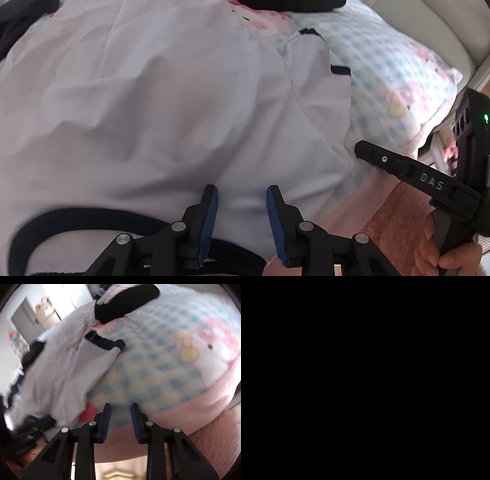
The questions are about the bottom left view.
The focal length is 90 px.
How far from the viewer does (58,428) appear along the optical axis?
120 millimetres

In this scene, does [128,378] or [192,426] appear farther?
[128,378]

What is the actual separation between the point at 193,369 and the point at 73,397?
0.576 ft

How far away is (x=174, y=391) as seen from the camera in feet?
0.316

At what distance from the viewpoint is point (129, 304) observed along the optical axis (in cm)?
24.6

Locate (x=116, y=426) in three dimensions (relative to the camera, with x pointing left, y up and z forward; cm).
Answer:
(0.4, -5.3, 10.2)

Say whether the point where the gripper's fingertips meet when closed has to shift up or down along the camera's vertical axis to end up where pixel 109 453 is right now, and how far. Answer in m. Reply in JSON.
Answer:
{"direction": "down", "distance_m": 0.055}

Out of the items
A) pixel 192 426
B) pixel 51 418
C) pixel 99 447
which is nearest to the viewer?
pixel 192 426

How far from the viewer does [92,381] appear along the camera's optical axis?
0.132 m

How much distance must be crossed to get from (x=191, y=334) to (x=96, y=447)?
0.224 metres

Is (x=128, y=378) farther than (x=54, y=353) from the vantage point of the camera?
No

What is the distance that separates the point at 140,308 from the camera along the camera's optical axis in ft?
0.796

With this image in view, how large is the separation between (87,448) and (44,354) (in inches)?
19.49

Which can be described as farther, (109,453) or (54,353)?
(54,353)

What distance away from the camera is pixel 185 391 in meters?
0.090

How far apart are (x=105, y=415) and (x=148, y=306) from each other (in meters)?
0.323

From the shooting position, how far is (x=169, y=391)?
0.099 meters

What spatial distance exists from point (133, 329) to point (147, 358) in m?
0.118

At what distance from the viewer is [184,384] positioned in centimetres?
9.3

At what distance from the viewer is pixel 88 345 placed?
152mm

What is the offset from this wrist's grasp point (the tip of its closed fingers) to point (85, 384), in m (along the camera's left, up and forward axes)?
(0.053, 0.033, 0.003)

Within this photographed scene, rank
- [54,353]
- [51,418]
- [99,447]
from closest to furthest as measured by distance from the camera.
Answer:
[99,447]
[51,418]
[54,353]

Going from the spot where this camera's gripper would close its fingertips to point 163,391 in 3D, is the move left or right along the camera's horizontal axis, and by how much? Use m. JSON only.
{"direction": "right", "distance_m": 0.052}

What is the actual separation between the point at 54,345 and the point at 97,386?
39.0 centimetres

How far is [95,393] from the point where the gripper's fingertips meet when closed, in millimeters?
42

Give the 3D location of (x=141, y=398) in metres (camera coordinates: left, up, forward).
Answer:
(-0.027, -0.020, 0.108)

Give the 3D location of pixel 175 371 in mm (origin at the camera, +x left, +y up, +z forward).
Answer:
(-75, 14, 107)
